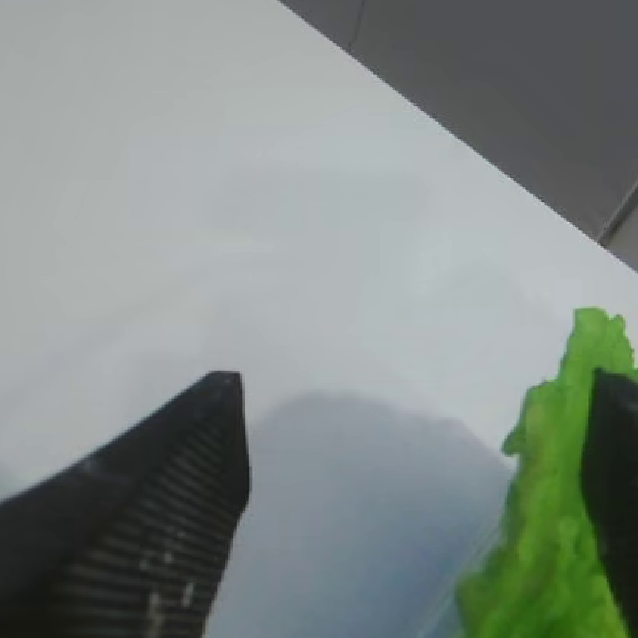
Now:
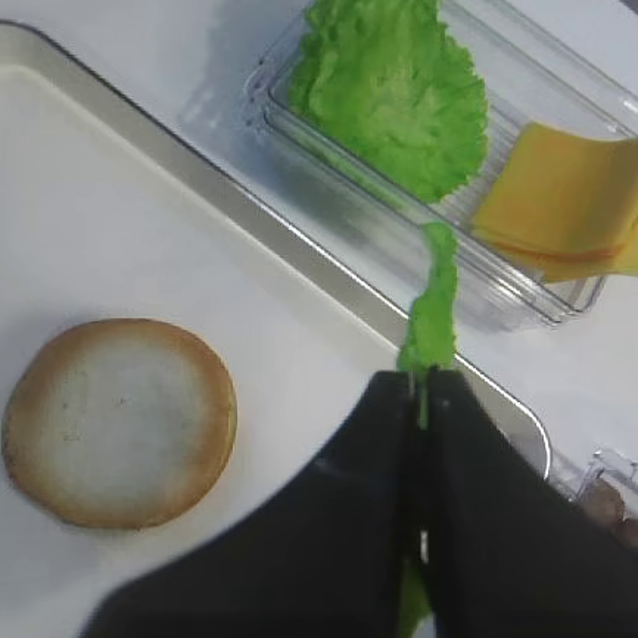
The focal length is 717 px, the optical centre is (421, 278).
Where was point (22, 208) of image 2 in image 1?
out of view
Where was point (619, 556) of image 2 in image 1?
on the gripper
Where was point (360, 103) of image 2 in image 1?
out of view
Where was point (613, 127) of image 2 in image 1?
out of view
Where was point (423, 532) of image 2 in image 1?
on the gripper
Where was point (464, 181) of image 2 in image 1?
out of view
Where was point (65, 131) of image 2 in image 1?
out of view
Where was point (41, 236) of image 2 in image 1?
out of view
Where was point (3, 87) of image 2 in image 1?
out of view
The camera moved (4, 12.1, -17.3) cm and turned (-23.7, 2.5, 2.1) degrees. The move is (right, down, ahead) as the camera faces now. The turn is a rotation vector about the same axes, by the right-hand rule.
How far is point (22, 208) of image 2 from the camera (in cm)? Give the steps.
Match in image 1: out of view, so can't triangulate
Depth by eye ≈ 35.1 cm
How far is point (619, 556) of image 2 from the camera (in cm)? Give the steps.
Match in image 1: it moves with the camera, so can't triangulate
Depth by eye ≈ 6.5 cm
